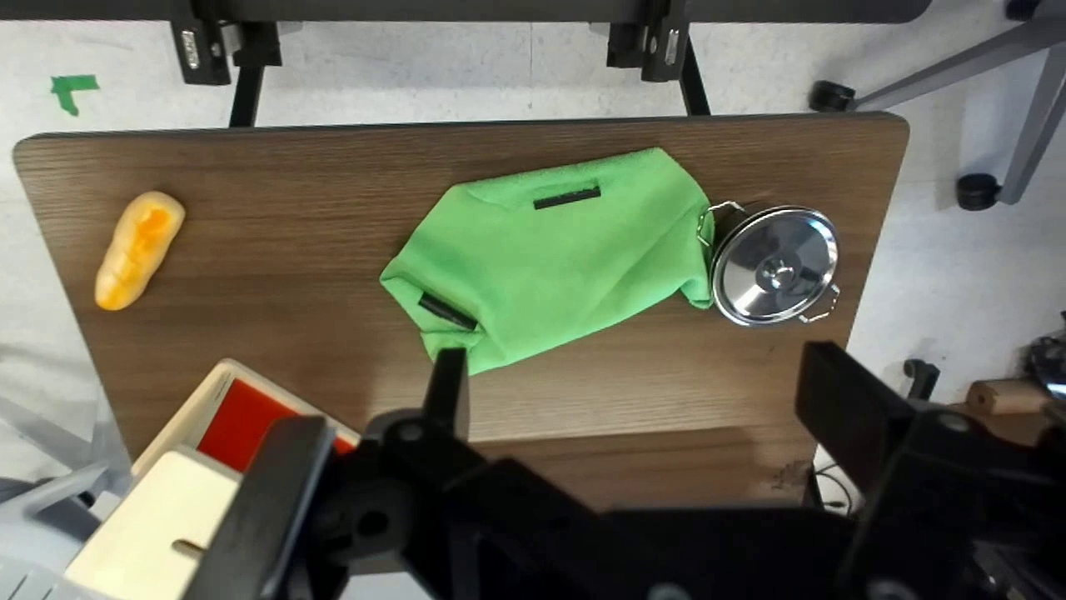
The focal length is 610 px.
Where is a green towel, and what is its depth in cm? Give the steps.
Location: (549, 259)
Edge pixels: (395, 300), (711, 209)
Size in the image = √((711 - 395)² + (300 - 209)²) = 329 px
Real size ≈ 24.7 cm
Depth = focal length · real size / size in the image = 610 · 24.7 / 329 = 45.8 cm
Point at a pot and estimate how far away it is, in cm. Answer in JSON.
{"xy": [774, 267], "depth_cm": 44.0}
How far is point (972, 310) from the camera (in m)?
1.389
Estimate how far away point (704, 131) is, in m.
0.436
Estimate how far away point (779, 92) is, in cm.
108.8
